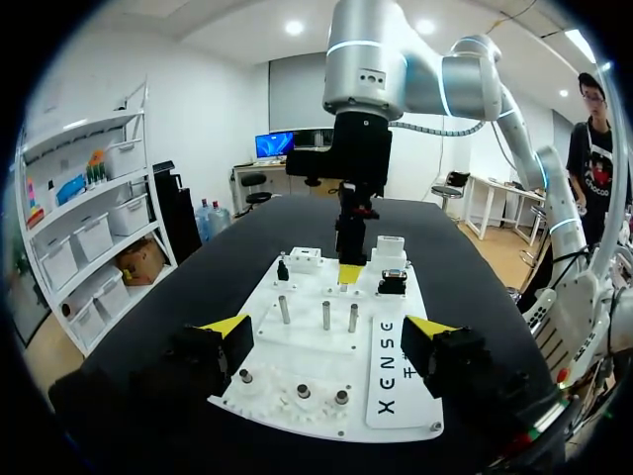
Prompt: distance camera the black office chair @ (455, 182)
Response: Approximately 1989 mm

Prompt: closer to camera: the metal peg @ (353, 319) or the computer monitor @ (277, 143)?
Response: The metal peg

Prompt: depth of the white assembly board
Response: Approximately 194 mm

